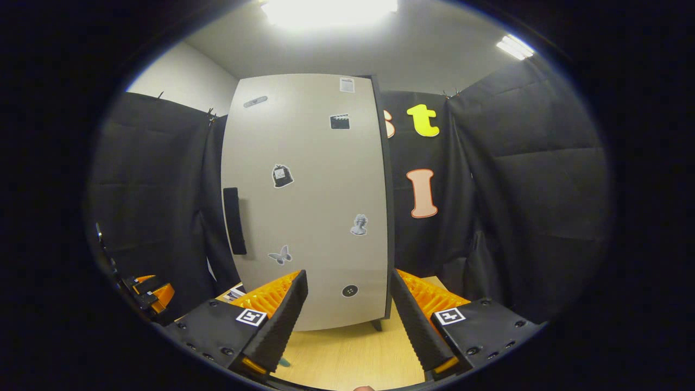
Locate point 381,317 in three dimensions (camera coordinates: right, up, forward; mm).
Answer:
(37, -152, 151)

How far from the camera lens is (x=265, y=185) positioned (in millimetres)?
118

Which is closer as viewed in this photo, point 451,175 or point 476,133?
point 476,133

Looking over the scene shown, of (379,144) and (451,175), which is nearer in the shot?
(379,144)

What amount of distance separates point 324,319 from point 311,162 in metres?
0.169

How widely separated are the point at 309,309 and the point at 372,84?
0.257m

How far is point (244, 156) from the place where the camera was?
0.367 ft

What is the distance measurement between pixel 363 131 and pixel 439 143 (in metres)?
0.324

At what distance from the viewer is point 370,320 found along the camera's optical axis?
14.7 cm

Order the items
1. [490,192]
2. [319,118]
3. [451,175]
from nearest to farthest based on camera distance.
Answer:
[319,118] < [490,192] < [451,175]

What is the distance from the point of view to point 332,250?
0.441ft

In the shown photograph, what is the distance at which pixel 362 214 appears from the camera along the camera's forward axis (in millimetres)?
140

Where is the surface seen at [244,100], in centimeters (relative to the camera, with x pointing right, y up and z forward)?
(-9.0, 9.7, 10.7)

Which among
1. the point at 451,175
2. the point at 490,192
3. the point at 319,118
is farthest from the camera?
the point at 451,175

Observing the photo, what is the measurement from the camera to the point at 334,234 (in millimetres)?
135

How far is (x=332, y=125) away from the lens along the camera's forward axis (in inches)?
5.19

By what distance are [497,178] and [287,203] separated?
0.356 meters

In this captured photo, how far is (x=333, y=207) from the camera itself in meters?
0.134

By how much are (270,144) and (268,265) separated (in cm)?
10.8

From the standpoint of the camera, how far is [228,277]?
40.9 cm

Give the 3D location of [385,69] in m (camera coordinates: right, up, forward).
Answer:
(0.166, 0.670, 0.567)

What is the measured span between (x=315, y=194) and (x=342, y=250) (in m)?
0.056

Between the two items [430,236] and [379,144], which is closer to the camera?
[379,144]
